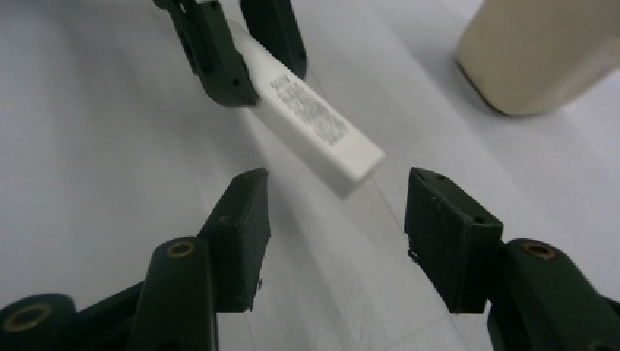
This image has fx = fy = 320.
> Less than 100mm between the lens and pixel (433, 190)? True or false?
true
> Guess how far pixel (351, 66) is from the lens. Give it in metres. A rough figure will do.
0.24m
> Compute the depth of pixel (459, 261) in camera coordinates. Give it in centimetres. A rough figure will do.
7cm
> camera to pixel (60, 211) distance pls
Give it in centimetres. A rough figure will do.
15cm
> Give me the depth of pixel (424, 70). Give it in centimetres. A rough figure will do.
25cm
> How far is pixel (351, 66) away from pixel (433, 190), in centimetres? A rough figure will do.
17cm
